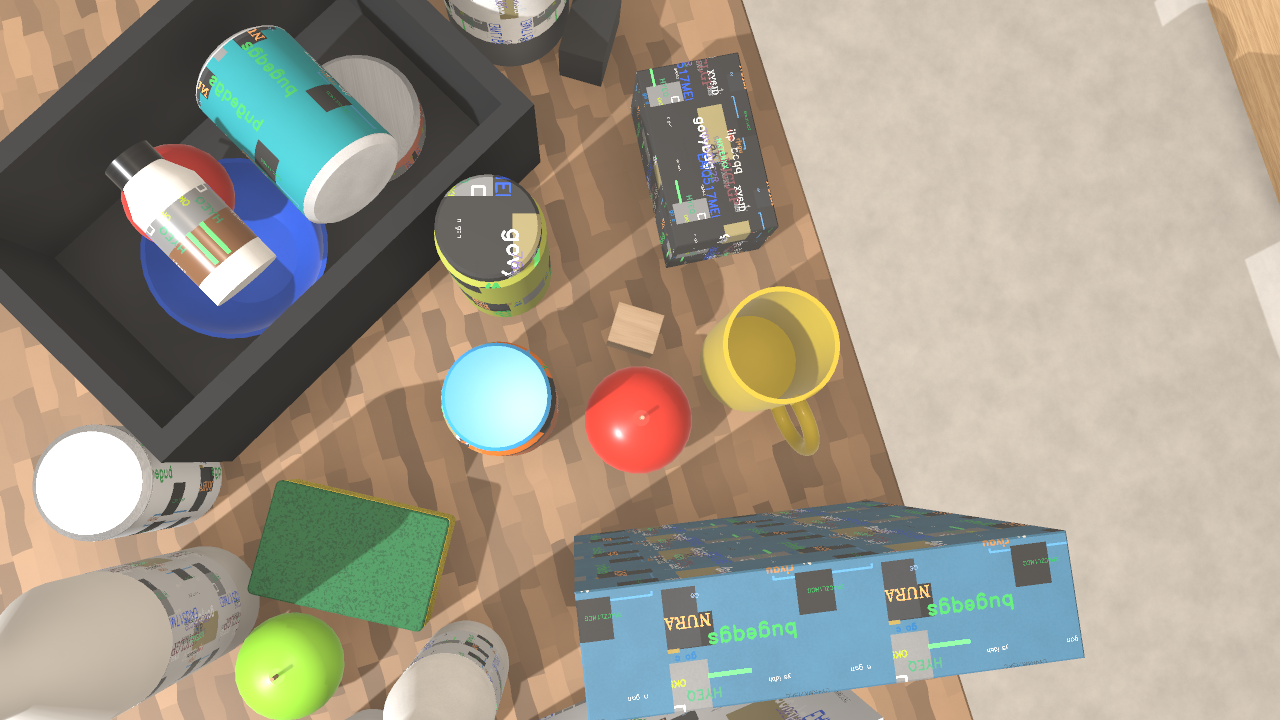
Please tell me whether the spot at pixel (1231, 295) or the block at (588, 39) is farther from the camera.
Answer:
The spot at pixel (1231, 295).
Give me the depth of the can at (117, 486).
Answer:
56.7 centimeters.
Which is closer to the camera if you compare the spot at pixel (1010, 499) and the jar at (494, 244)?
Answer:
The jar at (494, 244).
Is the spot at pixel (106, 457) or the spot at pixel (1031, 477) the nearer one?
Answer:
The spot at pixel (106, 457).
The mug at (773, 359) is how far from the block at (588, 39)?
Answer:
25.7 centimeters.
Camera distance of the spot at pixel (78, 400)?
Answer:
68.8 centimeters.
